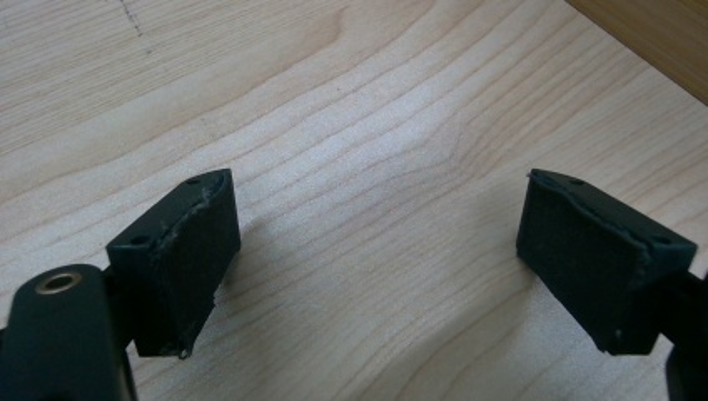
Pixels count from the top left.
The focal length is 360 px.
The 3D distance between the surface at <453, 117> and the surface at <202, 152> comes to 80 mm.
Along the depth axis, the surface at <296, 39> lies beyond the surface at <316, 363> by 45 mm.
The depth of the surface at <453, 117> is 117 mm.
